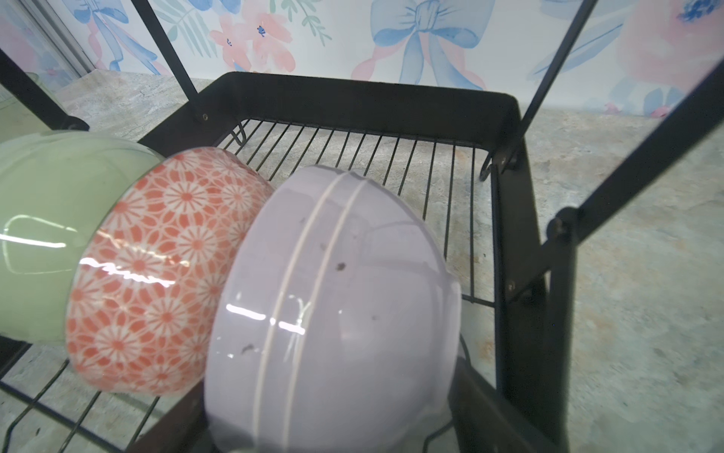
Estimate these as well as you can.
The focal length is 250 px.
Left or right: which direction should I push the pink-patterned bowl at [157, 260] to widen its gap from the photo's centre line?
left

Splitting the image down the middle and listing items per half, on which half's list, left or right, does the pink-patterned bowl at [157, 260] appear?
left

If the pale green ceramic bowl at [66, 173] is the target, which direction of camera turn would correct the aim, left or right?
left

